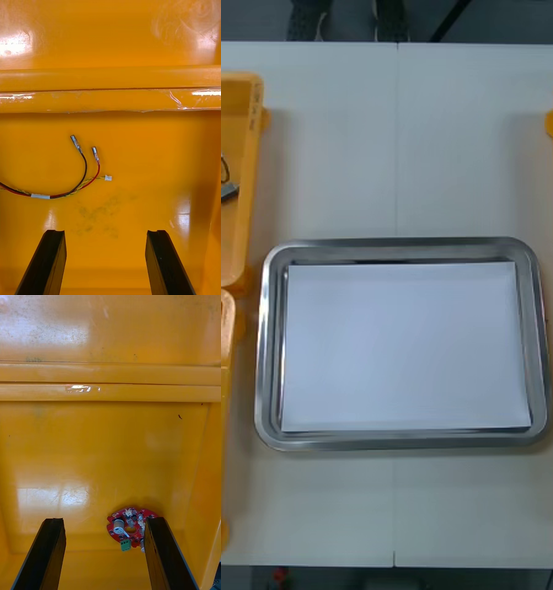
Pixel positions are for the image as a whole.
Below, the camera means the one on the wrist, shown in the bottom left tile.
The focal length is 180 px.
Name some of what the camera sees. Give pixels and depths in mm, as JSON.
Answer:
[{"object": "circuit board", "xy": [129, 527], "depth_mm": 294}]

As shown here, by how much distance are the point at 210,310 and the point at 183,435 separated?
14.8 centimetres

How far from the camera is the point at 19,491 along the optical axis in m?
0.271

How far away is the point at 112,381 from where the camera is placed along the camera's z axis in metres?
0.161

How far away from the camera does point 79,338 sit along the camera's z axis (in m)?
0.204

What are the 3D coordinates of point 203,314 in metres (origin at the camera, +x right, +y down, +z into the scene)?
(0.110, -0.139, 0.201)

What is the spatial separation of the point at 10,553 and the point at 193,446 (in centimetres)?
35.9

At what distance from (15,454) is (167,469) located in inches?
8.56

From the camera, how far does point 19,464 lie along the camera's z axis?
0.838 ft

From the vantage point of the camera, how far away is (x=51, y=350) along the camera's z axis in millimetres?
207

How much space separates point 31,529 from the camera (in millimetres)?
298

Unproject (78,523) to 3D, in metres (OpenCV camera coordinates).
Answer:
(-0.046, 0.141, 0.296)

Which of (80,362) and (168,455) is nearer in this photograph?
(80,362)

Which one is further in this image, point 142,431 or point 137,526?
point 137,526

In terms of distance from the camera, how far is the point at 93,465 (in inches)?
10.22

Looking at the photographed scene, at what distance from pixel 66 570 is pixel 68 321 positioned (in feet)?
1.183

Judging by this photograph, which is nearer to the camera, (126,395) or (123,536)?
(126,395)

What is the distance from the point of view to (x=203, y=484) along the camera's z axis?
0.831 feet
